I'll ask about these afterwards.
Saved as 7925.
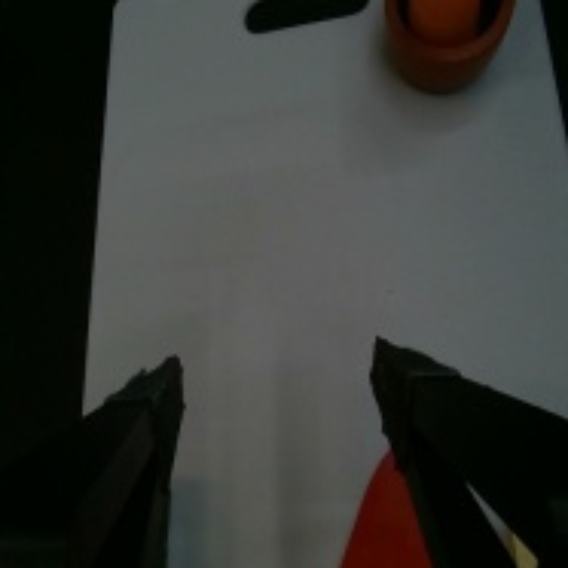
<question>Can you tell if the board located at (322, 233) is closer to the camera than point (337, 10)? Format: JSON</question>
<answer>{"result": true}</answer>
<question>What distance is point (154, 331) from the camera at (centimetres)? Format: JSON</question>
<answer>{"result_cm": 29.0}</answer>
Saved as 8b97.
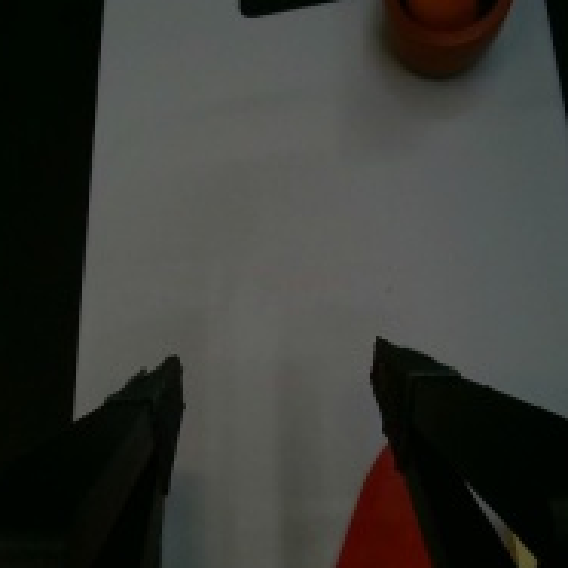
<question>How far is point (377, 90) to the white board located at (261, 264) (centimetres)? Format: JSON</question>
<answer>{"result_cm": 11.0}</answer>
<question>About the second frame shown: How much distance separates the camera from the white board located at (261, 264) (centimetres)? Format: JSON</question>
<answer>{"result_cm": 28.4}</answer>
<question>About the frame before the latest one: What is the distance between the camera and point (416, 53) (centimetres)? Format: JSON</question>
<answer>{"result_cm": 28.1}</answer>
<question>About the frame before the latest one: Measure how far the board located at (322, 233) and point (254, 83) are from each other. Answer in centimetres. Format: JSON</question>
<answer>{"result_cm": 9.9}</answer>
